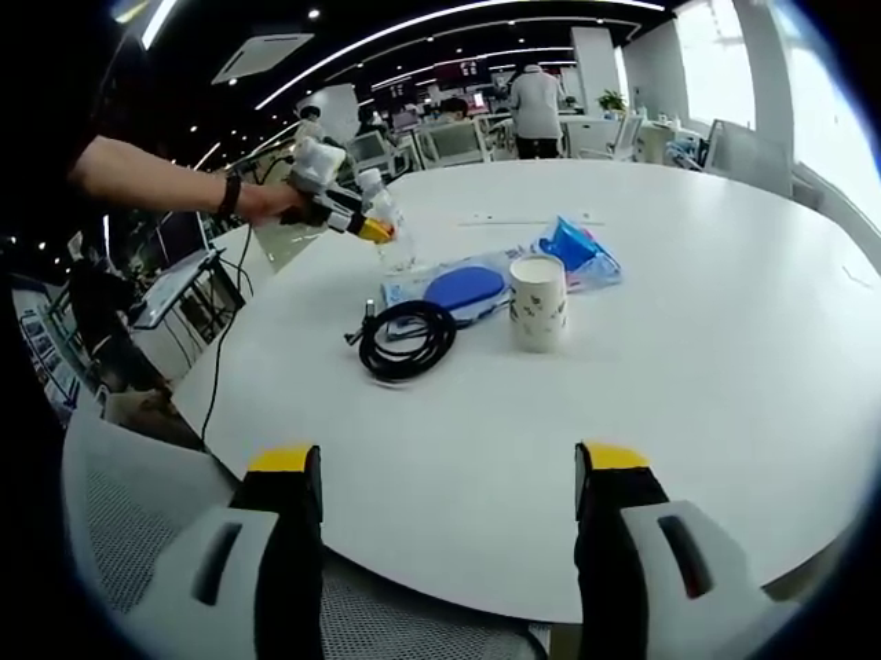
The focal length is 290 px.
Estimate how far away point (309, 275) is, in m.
0.57
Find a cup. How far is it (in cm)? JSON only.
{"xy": [540, 315], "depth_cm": 26.3}
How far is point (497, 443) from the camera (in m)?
0.22
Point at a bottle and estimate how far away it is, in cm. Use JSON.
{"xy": [395, 253], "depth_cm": 43.6}
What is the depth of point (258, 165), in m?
4.10
